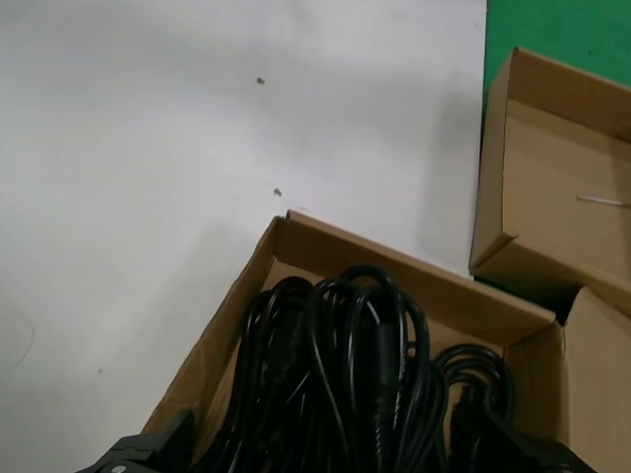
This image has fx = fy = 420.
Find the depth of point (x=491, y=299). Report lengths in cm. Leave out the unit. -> 25.4
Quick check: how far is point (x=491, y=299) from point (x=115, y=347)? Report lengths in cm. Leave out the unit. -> 22.9
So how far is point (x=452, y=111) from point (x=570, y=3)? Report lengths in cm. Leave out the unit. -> 34.3
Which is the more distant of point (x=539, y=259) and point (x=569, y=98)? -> point (x=569, y=98)
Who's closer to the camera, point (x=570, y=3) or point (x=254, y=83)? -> point (x=254, y=83)
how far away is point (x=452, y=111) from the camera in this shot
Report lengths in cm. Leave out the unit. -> 42.2
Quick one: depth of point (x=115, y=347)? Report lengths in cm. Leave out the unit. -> 24.8
